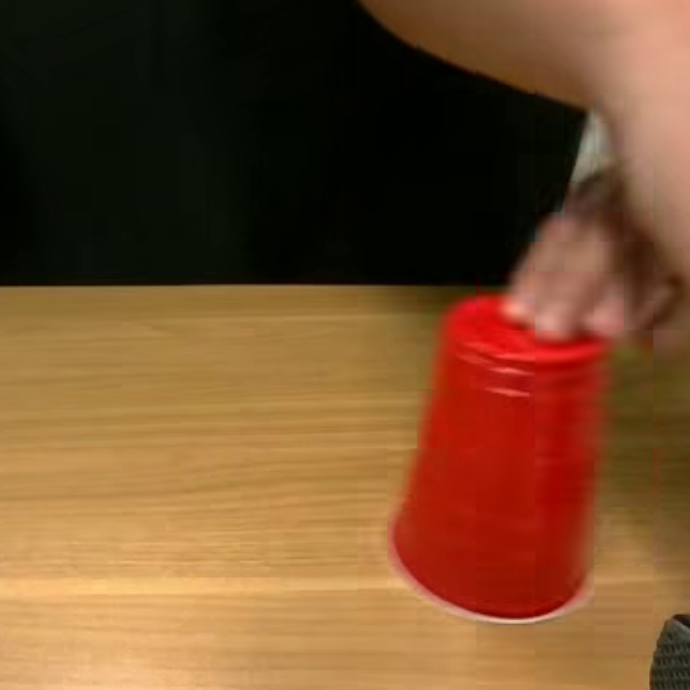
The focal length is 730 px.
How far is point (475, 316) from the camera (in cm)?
28.5
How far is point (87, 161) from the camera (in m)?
0.604
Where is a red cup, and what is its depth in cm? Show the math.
Location: (493, 519)
Opposite edges: (421, 440), (593, 484)
Apparent size = sqrt((593 - 421)^2 + (484 - 440)^2) = 178 px
Physical size ≈ 7.0 cm
Depth = focal length * physical size / apparent size = 730 * 7.0 / 178 = 28.7 cm
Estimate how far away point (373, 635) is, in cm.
29.3
